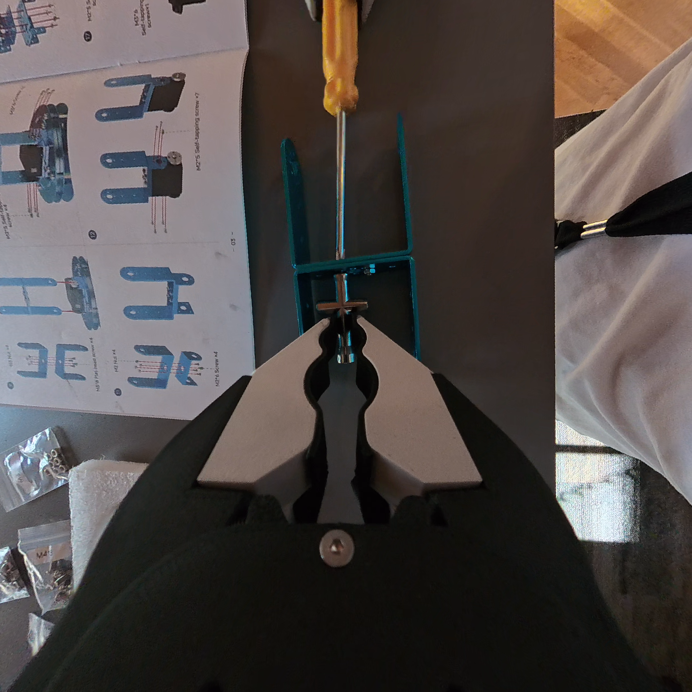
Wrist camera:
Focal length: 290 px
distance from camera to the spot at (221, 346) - 172 mm
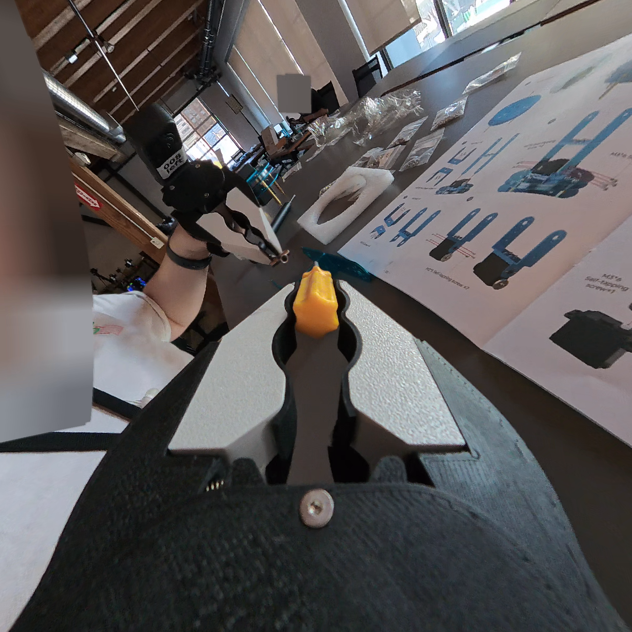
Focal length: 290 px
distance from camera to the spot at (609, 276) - 136 mm
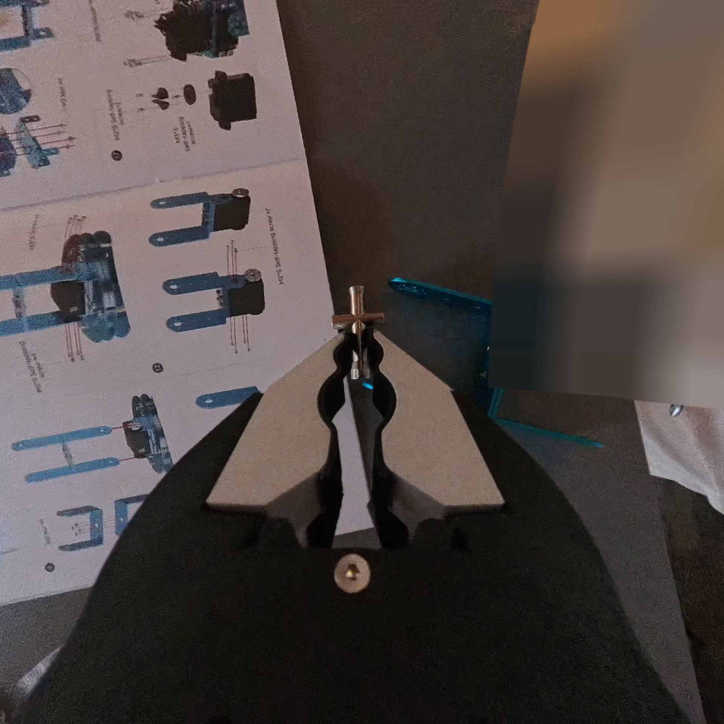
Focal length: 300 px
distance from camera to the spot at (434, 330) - 171 mm
